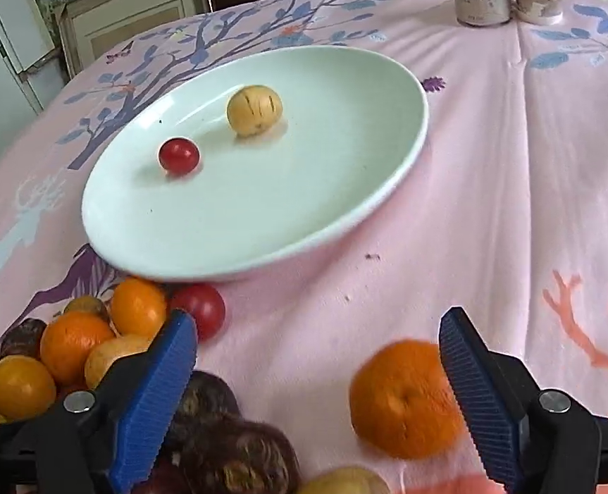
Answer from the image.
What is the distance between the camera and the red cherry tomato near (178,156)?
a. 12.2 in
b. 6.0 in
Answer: a
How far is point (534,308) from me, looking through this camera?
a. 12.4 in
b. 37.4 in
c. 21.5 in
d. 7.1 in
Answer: d
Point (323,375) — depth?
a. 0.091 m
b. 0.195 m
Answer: b
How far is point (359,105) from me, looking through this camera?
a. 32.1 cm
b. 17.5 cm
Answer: a
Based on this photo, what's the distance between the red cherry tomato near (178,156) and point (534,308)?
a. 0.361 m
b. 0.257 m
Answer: b
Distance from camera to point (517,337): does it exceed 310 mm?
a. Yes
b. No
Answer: b
